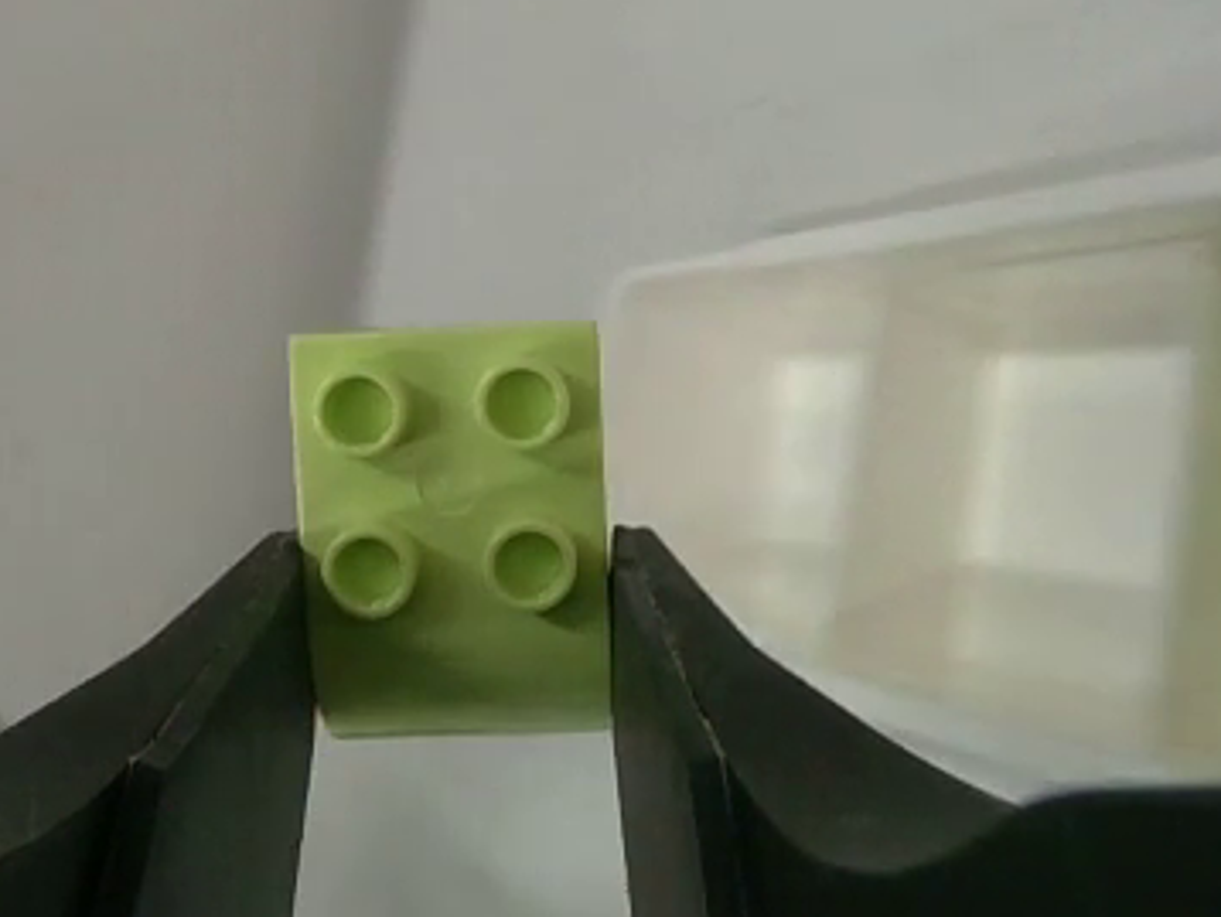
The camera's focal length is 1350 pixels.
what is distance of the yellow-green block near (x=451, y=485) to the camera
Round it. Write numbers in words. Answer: fourteen centimetres
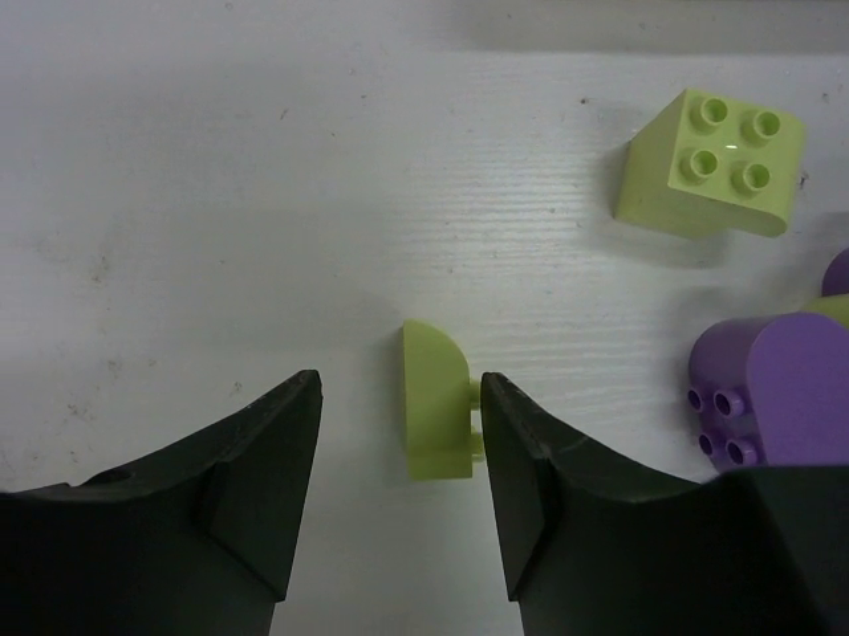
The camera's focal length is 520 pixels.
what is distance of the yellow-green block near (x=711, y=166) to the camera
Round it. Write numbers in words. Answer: fifteen centimetres
